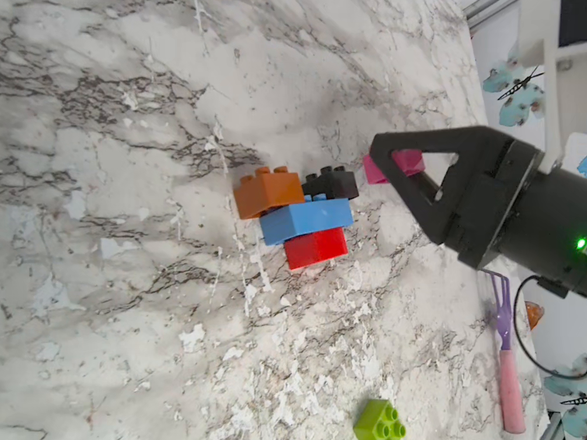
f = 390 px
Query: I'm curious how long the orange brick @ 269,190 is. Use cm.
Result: 4.3 centimeters.
